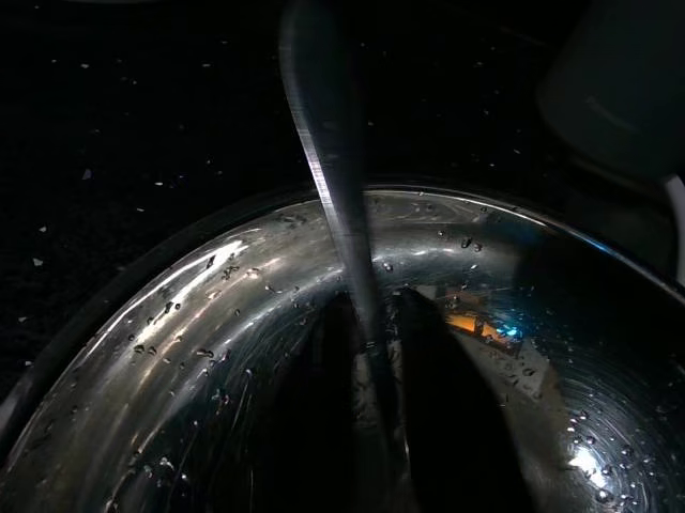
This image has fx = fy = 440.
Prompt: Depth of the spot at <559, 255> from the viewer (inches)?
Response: Maybe 5.1 in.

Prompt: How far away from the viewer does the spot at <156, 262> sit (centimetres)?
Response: Around 11.1 cm.

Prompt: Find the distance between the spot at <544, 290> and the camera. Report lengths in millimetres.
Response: Its depth is about 131 mm.

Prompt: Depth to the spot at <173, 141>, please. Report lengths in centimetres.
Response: I'd say 23.0 cm.

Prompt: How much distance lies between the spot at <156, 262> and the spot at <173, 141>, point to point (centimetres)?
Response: Roughly 14.0 cm.

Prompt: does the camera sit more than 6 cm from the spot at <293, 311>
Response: Yes

